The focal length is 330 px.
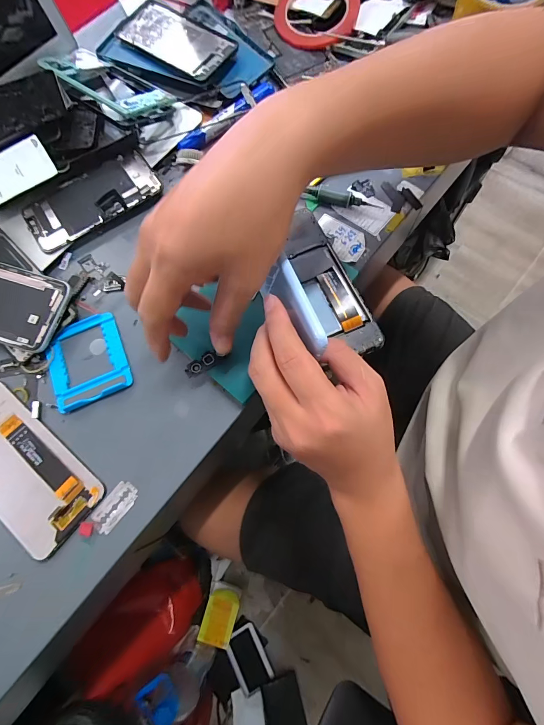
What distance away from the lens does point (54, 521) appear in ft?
0.87

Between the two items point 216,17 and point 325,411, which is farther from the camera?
point 216,17

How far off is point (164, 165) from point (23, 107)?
0.16 meters

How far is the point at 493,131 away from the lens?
257mm

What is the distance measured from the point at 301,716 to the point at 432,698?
2.732ft

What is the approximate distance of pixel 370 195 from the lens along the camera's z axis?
0.35m

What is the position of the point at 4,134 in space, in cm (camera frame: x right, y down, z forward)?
(-28.9, -24.6, 35.3)

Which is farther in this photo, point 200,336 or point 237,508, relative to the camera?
point 237,508

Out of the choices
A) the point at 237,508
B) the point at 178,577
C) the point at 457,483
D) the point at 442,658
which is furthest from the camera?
the point at 178,577

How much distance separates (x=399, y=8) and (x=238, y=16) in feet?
0.70

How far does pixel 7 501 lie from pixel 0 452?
44 millimetres

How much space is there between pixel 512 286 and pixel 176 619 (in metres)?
1.33

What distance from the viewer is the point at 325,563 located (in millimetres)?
493

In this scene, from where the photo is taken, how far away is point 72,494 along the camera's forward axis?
0.27m

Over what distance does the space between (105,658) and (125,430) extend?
66.0 centimetres

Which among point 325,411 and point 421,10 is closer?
point 325,411

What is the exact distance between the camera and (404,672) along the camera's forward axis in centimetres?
25.1

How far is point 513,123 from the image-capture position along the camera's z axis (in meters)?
0.26

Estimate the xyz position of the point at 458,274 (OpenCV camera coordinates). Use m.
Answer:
(0.630, -0.299, 1.104)

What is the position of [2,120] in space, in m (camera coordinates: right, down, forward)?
(-0.292, -0.263, 0.354)

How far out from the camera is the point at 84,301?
13.10 inches

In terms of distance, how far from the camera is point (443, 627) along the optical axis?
236 millimetres

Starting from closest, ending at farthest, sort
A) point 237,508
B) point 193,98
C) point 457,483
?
1. point 457,483
2. point 193,98
3. point 237,508
